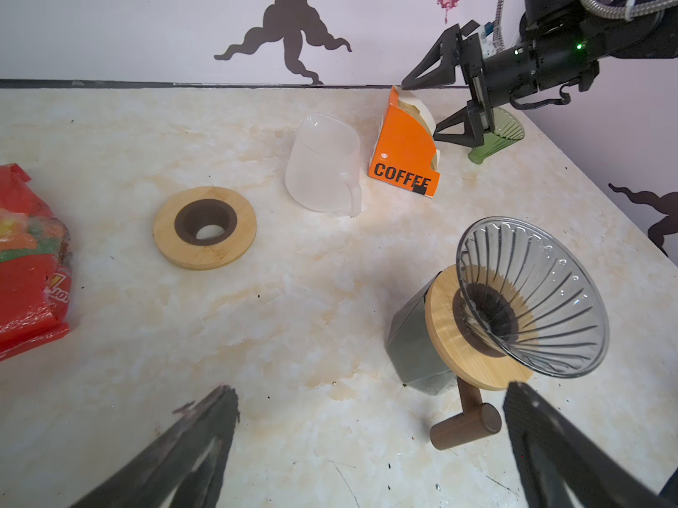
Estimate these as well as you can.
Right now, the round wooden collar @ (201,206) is 12.1 inches from the gripper tips.
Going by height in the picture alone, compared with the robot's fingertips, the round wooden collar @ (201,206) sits higher.
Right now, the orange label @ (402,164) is 14.7 inches from the gripper tips.
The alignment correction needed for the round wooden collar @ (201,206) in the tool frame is 7.3 inches to the left and 0.9 inches down.
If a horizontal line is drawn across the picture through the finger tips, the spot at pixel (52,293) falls above it.
